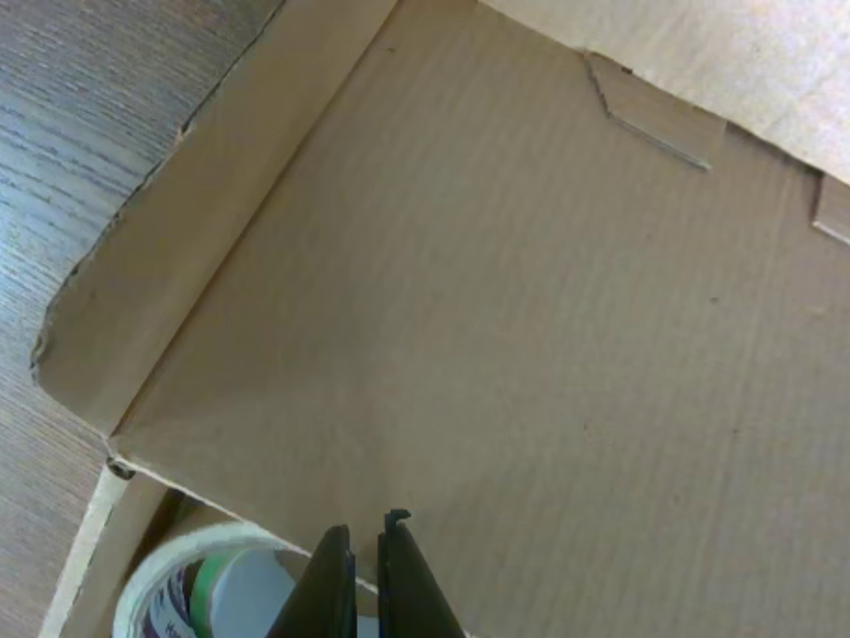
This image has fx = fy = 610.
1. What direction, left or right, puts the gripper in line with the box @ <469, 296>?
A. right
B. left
A
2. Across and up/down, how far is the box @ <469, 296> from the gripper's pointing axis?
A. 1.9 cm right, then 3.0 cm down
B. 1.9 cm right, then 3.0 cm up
B
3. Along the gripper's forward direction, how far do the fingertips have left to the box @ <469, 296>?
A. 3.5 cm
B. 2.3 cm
A
